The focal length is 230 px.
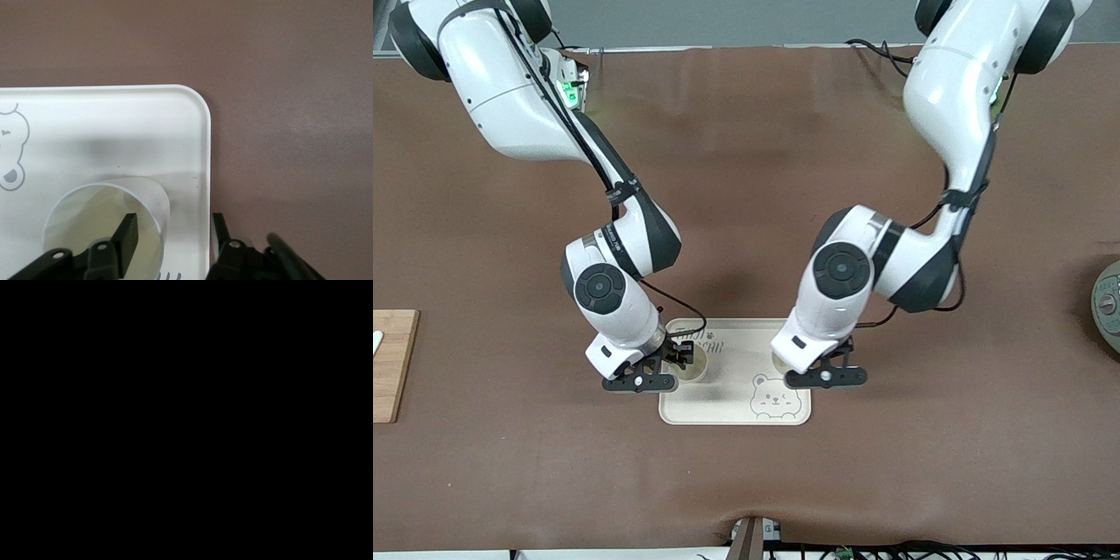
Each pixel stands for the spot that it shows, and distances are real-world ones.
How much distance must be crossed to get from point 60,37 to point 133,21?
77 mm

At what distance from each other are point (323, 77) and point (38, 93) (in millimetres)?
274

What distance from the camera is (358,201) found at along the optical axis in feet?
0.66

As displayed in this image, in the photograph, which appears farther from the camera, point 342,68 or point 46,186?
point 46,186

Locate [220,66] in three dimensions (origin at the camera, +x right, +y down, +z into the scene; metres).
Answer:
(0.031, -0.070, 0.212)

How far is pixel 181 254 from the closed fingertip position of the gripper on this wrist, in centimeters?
6.8

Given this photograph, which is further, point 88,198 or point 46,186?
point 46,186

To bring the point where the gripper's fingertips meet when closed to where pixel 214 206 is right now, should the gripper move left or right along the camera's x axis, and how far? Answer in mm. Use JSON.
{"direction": "right", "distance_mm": 36}

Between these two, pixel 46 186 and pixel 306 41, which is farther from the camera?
pixel 46 186

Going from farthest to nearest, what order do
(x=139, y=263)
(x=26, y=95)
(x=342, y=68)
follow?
(x=26, y=95), (x=342, y=68), (x=139, y=263)

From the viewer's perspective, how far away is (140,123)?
21.5 centimetres

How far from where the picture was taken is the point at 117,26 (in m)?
0.22

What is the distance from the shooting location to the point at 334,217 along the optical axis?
7.98 inches

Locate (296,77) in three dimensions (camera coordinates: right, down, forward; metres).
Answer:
(0.100, -0.058, 0.206)

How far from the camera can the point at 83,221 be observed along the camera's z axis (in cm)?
17.5

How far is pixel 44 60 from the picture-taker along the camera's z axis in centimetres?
22.9

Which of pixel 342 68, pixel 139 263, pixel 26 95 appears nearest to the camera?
pixel 139 263

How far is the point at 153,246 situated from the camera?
0.18 meters

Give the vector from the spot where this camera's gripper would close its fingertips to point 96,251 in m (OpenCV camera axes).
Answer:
(-0.034, -0.005, -0.054)

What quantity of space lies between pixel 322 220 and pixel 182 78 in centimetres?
18.4

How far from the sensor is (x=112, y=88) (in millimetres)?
213

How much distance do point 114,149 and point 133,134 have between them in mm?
25

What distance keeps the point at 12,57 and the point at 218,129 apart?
224 millimetres

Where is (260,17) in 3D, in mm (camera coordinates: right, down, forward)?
(67, -115, 209)

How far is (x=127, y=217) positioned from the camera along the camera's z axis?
149 millimetres

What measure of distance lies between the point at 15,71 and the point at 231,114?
226 millimetres

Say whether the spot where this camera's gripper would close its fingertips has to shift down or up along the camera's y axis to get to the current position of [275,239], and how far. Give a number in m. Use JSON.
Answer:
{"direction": "down", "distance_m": 0.028}
